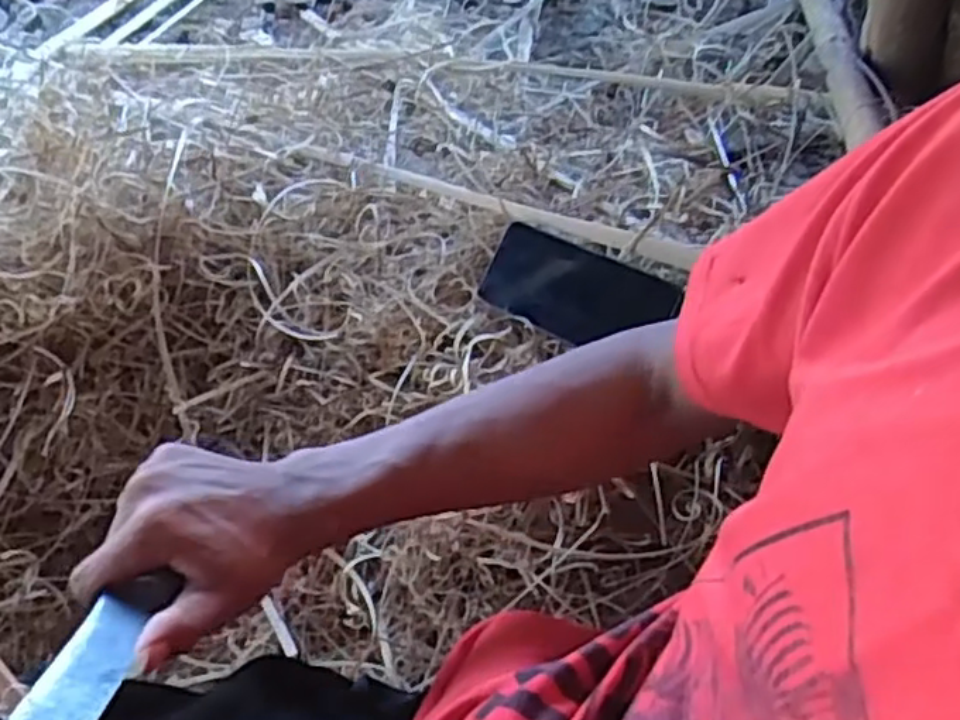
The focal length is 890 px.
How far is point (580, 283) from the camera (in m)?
0.745
